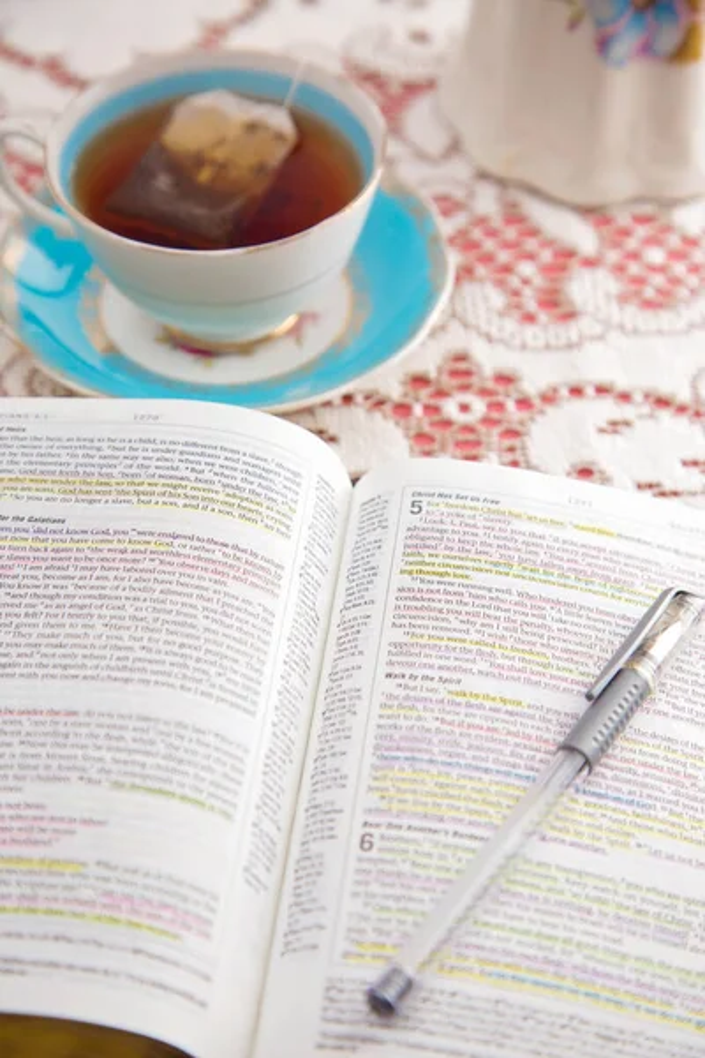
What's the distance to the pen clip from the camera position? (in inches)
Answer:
17.8 inches
